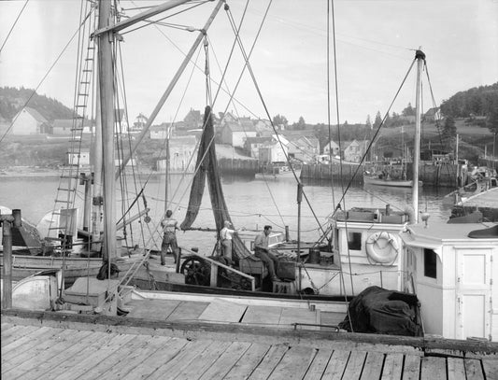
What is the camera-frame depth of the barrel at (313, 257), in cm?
1183.6
